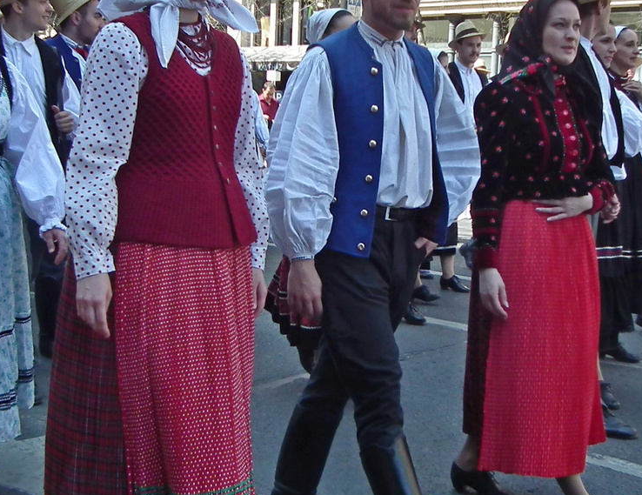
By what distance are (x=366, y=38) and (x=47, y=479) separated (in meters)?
1.66

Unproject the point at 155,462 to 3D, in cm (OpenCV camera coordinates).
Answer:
(-44, 57, 287)

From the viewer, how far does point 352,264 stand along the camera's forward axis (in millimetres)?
3317

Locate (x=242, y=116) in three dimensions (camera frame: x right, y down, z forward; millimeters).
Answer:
(-228, -380, 3129)

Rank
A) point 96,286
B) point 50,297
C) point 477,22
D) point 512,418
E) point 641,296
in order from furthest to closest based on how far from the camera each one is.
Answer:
point 477,22 > point 641,296 > point 50,297 > point 512,418 > point 96,286

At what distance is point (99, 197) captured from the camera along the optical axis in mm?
2785

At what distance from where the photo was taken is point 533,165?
12.7ft

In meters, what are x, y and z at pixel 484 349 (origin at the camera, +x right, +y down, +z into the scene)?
(0.59, 0.37, 4.01)

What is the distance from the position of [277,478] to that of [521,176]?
1.37 metres

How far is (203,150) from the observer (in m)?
2.94

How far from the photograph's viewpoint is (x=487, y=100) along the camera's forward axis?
3948 mm

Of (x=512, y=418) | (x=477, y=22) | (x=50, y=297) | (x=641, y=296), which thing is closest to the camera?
(x=512, y=418)

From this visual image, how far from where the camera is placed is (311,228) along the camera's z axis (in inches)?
126

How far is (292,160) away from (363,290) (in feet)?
1.47

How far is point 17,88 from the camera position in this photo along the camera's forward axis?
4108 mm

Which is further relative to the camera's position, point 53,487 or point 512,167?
point 512,167

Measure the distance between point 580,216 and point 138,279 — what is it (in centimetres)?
181

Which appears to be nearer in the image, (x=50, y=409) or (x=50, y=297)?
(x=50, y=409)

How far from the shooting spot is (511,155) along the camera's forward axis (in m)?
3.88

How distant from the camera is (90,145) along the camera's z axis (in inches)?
110

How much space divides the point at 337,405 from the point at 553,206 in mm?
1038

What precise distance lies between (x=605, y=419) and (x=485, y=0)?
770 inches
